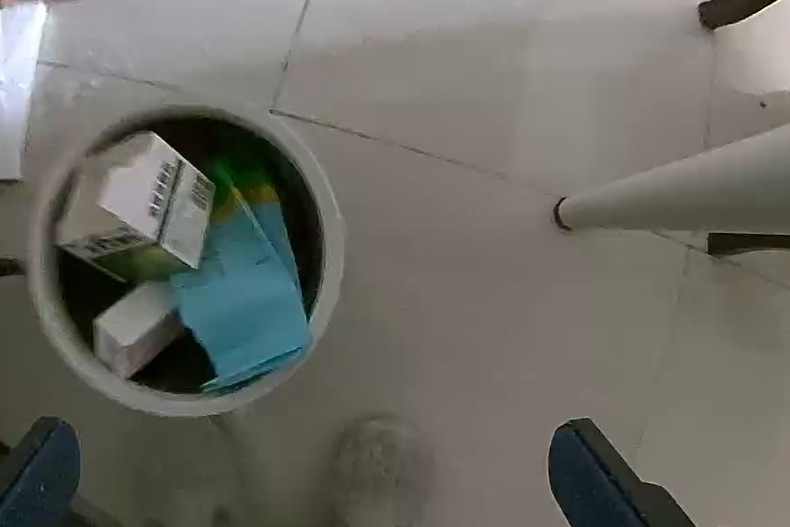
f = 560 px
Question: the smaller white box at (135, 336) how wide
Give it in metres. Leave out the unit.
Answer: 0.055

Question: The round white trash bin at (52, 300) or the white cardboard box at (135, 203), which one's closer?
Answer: white cardboard box

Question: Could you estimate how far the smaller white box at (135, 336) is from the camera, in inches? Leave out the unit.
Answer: 16.4

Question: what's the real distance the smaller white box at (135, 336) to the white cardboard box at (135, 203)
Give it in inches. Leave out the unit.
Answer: 4.2

